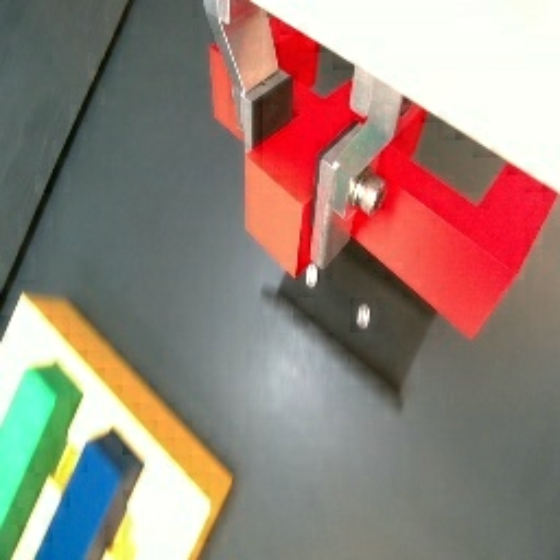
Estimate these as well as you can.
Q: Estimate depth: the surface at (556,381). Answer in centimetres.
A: Depth: 25.8 cm.
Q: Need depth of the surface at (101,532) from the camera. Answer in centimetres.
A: The depth is 26.0 cm.
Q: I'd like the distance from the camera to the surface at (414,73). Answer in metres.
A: About 0.068 m from the camera.
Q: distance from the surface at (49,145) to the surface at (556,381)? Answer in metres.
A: roughly 0.505 m
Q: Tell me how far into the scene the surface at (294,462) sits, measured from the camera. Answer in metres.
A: About 0.301 m.
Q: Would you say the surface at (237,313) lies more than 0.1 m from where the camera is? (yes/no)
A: yes
